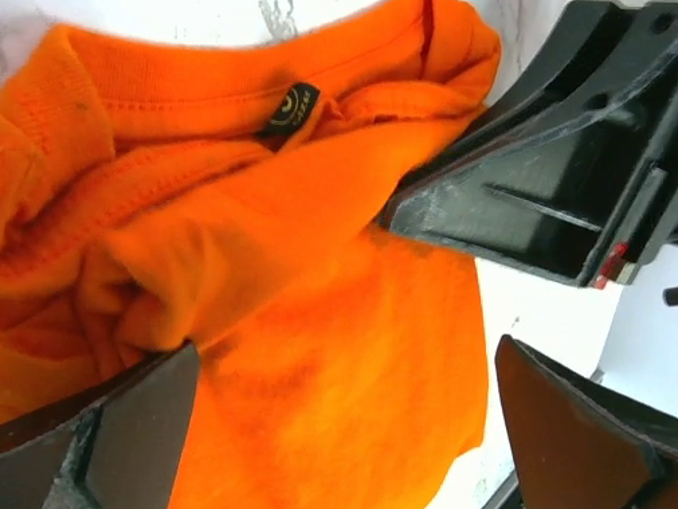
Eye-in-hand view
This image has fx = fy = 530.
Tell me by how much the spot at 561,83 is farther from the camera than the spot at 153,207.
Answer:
2.8 in
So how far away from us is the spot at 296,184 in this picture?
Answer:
5.6 in
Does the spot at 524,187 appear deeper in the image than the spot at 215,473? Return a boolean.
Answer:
true
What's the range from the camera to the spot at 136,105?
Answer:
4.9 in
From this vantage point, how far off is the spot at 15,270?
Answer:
4.3 in
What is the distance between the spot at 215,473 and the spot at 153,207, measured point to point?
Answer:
3.1 in
